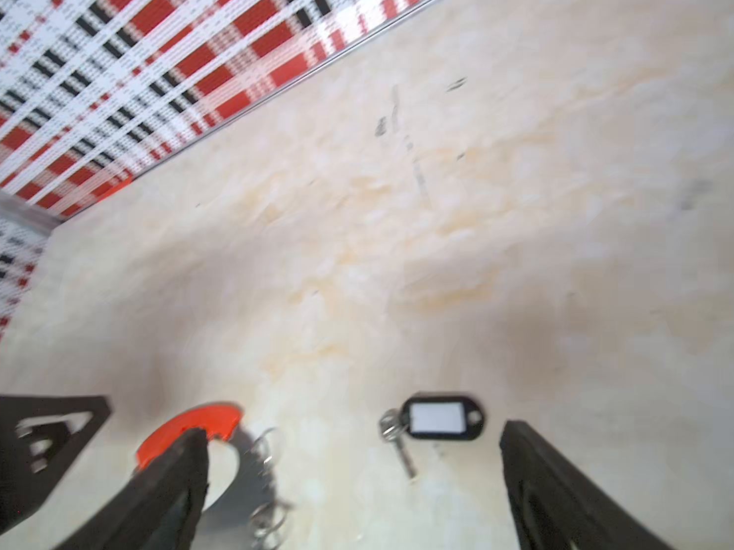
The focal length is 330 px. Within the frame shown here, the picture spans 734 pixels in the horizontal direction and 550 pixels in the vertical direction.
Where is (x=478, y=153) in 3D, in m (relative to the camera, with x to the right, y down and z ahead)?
(0.087, -0.090, 0.262)

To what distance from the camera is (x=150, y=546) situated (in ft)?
0.25

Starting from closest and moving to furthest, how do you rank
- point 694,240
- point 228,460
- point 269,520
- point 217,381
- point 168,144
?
point 694,240, point 269,520, point 228,460, point 217,381, point 168,144

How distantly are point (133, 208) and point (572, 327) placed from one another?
23.77 inches

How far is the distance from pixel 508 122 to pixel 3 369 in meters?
0.77

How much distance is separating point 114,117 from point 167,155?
9.0 centimetres

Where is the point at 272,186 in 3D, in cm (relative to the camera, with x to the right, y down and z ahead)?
(-10.7, -9.5, 36.9)

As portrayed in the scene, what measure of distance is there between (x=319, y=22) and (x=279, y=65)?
3.32 inches

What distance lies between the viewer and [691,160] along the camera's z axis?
195 millimetres

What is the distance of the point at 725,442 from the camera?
0.15 meters

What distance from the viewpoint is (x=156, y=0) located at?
0.41m

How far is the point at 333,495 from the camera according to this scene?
21.0cm

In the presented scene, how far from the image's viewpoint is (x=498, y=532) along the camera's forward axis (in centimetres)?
16.9

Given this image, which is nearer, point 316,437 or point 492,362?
point 492,362

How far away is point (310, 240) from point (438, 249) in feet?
0.41

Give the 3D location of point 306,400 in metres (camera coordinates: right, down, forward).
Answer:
(-0.044, 0.085, 0.244)

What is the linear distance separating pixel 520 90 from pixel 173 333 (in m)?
0.39

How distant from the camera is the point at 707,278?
17.1 centimetres

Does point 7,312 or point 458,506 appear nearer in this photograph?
point 458,506

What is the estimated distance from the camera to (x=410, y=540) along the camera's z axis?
0.18 metres

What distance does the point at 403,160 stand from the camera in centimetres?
29.5

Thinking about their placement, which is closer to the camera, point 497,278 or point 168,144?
point 497,278

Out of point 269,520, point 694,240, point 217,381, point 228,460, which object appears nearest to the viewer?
point 694,240
